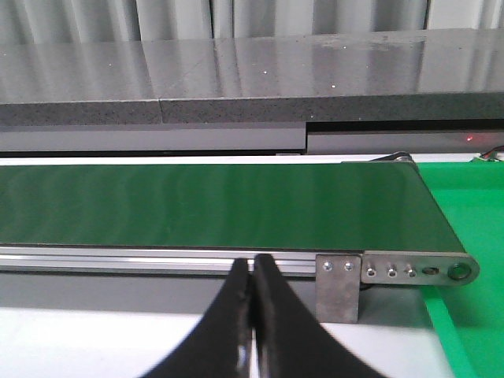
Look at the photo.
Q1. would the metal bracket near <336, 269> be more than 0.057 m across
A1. Nope

